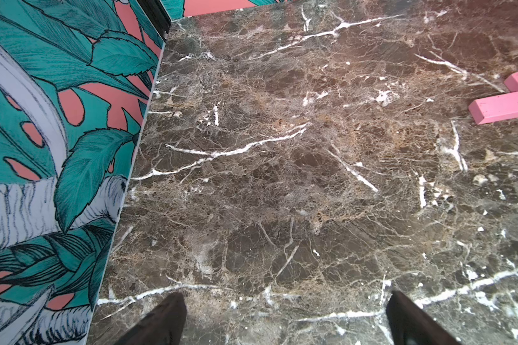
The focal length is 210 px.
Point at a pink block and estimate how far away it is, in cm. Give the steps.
Pixel: (511, 105)
Edges: (498, 95), (503, 120)
Apparent size = sqrt((503 - 498)**2 + (120 - 95)**2) = 25 px
Actual size ~ 3.2 cm
Depth = focal length * actual size / apparent size = 210 * 3.2 / 25 = 26.9 cm
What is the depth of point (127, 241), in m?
0.299
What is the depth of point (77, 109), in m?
0.308
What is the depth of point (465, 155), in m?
0.277
